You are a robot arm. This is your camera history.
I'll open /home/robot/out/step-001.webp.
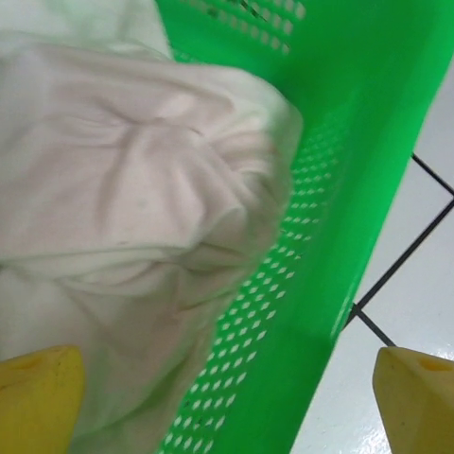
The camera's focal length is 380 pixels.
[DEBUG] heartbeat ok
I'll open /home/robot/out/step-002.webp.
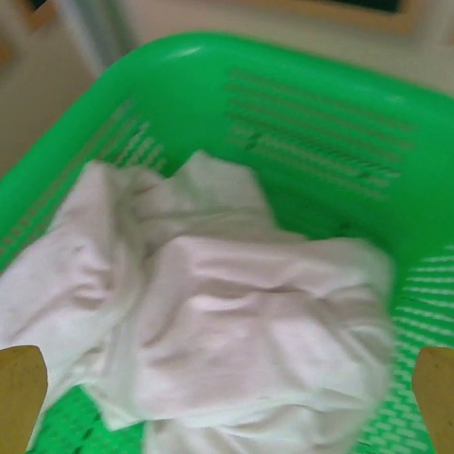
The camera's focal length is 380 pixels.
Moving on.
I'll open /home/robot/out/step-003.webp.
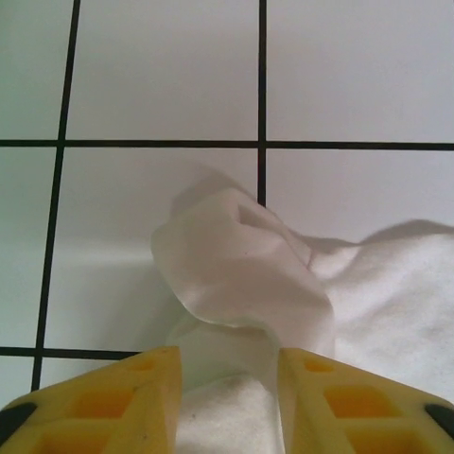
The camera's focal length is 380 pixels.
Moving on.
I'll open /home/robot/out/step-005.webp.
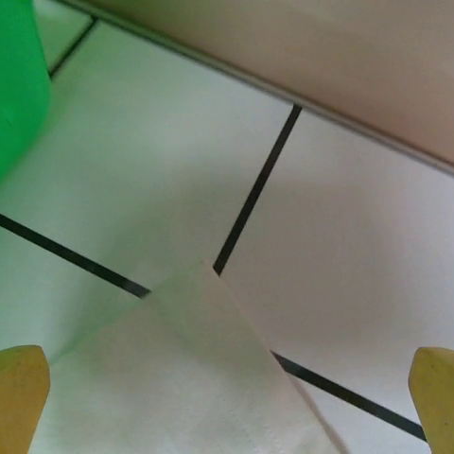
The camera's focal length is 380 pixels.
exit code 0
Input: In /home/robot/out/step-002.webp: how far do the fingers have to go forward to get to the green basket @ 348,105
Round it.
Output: 18cm
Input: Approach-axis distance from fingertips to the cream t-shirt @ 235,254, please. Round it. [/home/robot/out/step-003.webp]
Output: 7cm
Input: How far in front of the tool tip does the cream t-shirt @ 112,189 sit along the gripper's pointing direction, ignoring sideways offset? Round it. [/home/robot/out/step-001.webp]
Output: 8cm
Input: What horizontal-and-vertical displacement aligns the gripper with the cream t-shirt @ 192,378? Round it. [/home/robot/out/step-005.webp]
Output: 1cm to the left, then 3cm down
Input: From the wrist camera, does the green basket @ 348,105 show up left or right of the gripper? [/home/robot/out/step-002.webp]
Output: Right
